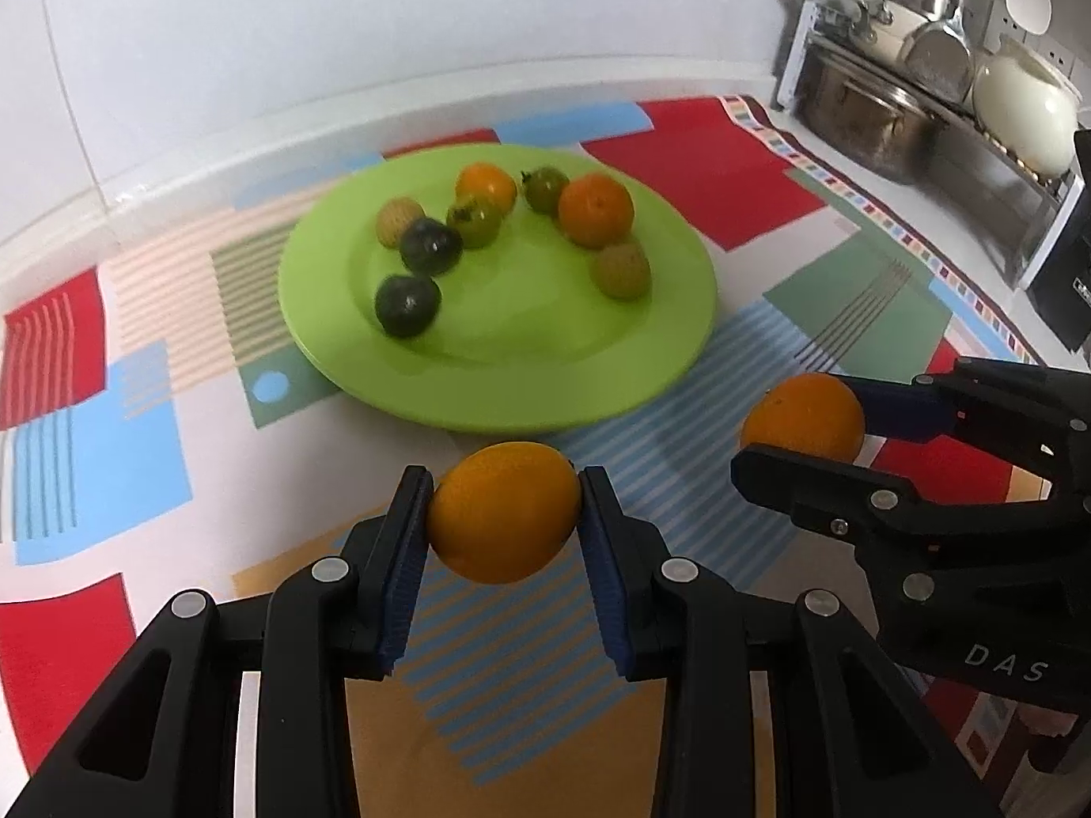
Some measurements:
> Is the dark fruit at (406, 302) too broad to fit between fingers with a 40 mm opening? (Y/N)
N
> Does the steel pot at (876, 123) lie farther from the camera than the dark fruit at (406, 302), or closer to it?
farther
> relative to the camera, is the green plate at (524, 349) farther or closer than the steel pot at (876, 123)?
closer
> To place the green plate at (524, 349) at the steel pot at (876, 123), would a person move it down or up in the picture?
up
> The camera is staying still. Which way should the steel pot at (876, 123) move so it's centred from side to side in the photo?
left
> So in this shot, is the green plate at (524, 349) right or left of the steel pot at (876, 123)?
left
